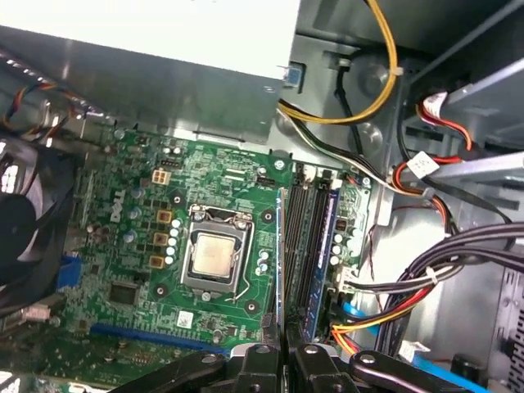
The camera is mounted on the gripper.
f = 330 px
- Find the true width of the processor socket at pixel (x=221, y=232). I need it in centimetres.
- ~4.9 cm
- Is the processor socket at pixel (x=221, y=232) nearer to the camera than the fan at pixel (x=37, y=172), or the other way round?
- the fan
